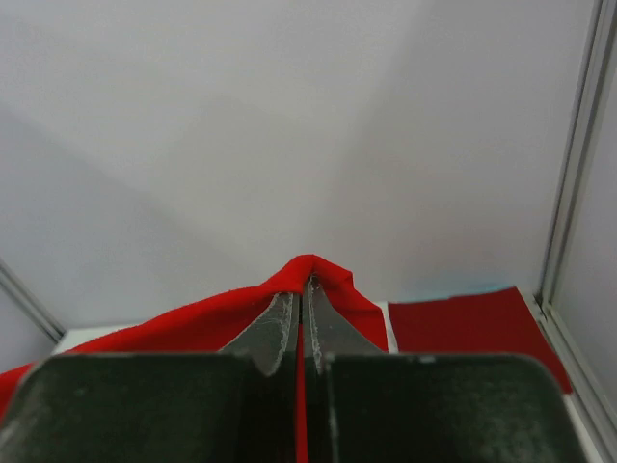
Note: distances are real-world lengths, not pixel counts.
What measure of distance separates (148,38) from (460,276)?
713 millimetres

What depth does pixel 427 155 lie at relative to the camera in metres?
0.636

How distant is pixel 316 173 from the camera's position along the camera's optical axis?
26.53 inches

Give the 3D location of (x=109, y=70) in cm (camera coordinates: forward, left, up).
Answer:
(59.9, 31.7, 25.9)

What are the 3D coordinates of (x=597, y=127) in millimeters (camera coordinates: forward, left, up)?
(554, -431, 155)

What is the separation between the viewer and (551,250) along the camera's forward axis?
2.319 ft

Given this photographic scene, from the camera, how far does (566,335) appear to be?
2.346 feet

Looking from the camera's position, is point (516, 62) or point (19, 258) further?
point (19, 258)

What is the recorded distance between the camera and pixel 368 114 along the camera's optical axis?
605 millimetres

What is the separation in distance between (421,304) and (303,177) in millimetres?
339

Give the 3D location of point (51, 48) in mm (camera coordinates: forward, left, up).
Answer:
(587, 402, 289)

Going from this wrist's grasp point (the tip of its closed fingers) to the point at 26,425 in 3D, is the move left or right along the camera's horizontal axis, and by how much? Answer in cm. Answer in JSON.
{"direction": "left", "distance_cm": 2.1}

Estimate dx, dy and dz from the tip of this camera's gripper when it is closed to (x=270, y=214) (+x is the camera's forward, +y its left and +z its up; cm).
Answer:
(58.5, 6.9, 5.5)

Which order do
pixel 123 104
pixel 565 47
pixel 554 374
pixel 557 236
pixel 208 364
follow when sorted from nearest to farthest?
pixel 208 364 < pixel 565 47 < pixel 554 374 < pixel 123 104 < pixel 557 236

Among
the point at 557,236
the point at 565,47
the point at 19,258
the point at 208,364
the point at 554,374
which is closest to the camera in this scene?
the point at 208,364

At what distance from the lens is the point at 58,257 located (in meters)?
0.851

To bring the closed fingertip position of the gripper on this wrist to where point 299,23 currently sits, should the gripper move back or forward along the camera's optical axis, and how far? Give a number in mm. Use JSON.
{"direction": "forward", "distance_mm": 389}

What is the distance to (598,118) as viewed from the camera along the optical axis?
0.547 metres

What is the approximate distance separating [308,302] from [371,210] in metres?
0.610

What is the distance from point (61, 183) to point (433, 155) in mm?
703

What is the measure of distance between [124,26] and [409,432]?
0.682 metres

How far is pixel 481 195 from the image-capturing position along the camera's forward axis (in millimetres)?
669

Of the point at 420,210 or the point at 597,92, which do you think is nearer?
the point at 597,92

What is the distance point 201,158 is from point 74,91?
9.03 inches

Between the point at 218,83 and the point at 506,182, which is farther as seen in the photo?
the point at 506,182

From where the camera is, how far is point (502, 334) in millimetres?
644

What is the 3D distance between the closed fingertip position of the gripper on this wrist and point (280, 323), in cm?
5.3
